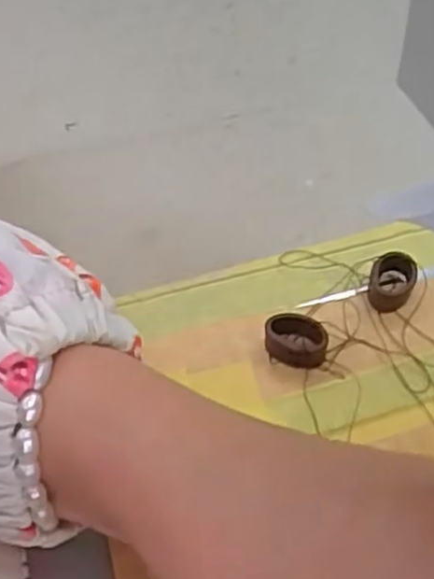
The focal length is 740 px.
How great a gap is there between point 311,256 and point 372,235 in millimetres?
26

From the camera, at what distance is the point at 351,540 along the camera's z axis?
0.472 ft

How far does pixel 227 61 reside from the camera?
35.6cm

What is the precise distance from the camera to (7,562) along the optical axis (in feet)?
0.71

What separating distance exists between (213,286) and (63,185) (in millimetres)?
81

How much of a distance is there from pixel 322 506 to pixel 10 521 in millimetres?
76

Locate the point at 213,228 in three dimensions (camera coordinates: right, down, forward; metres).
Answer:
(-0.001, -0.024, 0.291)

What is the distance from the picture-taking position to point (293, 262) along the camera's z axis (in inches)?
10.78

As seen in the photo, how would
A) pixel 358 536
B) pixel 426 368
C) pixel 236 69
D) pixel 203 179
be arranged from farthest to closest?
pixel 236 69
pixel 203 179
pixel 426 368
pixel 358 536

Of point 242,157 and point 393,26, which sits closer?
point 242,157

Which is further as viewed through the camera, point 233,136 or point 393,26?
point 393,26

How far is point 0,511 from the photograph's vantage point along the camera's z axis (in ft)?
0.58

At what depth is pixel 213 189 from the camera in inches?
11.86

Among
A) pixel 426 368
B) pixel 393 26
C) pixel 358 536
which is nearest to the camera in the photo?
pixel 358 536

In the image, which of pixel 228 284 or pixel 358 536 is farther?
pixel 228 284

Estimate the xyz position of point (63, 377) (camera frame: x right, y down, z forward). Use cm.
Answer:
(-3.5, 2.0, 17.1)

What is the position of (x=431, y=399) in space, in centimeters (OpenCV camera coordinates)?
(6.7, 3.4, 23.8)

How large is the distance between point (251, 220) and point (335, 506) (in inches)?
6.37

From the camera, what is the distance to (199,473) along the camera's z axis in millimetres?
156

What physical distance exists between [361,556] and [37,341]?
3.17 inches

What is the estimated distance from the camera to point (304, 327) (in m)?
0.24

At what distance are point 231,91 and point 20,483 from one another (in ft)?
0.74

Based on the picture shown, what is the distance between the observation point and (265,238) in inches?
11.52
